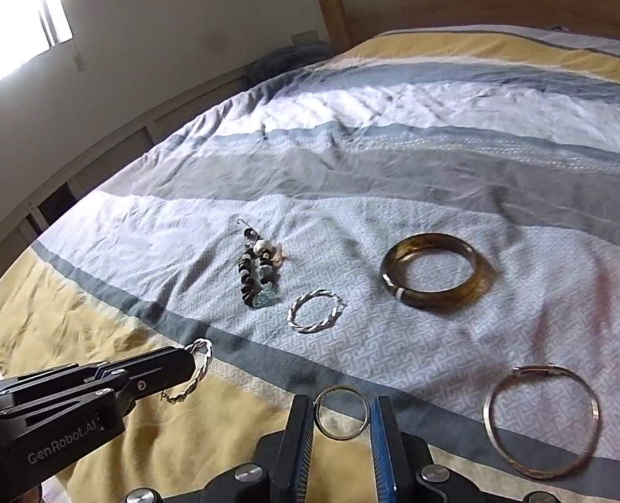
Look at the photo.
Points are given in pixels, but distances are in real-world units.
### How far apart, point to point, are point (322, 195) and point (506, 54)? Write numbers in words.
one hundred three centimetres

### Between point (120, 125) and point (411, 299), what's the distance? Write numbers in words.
one hundred fifty-eight centimetres

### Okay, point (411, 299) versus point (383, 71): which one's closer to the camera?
point (411, 299)

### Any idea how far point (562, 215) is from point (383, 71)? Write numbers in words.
ninety-two centimetres

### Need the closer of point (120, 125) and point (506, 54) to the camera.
point (506, 54)

